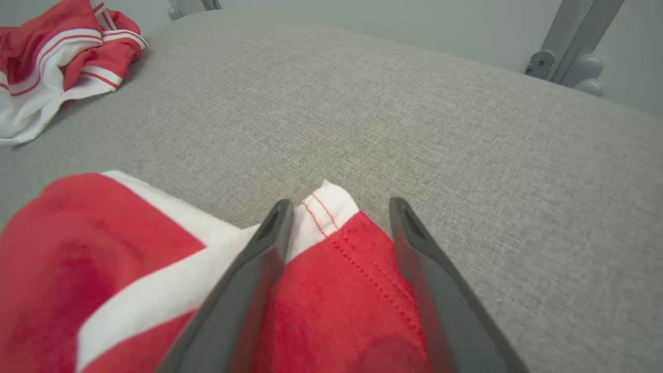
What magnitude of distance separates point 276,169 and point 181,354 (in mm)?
110

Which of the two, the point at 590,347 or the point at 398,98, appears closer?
the point at 590,347

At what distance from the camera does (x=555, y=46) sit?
1.269 ft

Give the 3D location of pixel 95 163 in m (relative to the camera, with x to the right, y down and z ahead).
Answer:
(-0.183, -0.017, 0.191)

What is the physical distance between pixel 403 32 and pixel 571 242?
532mm

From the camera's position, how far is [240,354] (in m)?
0.062

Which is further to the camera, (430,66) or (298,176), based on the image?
(430,66)

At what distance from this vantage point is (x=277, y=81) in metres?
0.212

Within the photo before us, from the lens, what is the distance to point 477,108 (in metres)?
0.164

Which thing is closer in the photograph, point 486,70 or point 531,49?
point 486,70

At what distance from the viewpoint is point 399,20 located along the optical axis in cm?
50.6

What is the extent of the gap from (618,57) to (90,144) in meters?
0.648

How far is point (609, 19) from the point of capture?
327 mm

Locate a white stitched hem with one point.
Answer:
(327, 204)

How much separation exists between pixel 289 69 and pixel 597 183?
0.718 feet

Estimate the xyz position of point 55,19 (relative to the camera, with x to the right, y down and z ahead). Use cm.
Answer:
(-30.5, -18.2, 25.9)

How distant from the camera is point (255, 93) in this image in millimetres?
206

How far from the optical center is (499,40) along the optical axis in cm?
42.6
